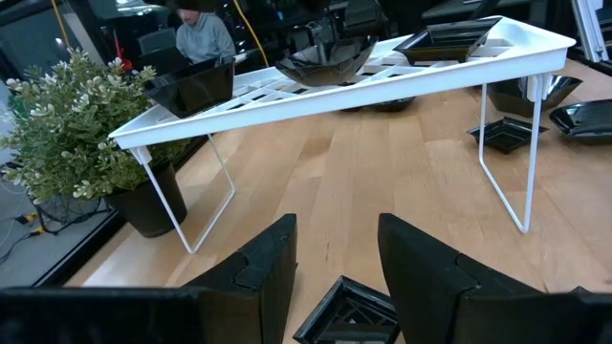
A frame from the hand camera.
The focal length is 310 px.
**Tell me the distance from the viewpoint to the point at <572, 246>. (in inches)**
It's about 9.4 in away.

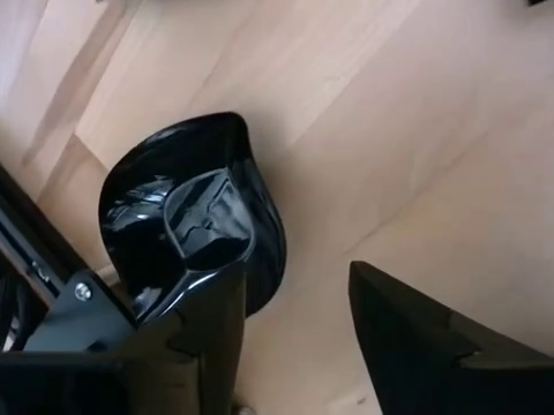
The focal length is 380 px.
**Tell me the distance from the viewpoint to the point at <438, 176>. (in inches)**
It's about 5.7 in away.

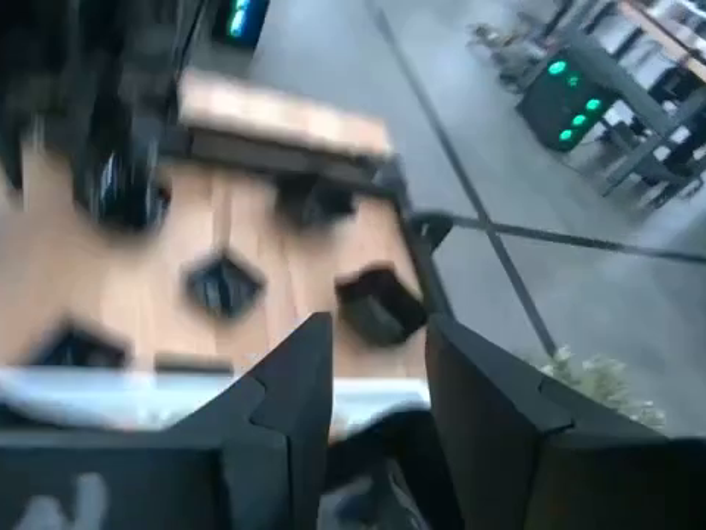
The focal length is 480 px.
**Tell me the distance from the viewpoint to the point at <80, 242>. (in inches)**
It's about 16.7 in away.

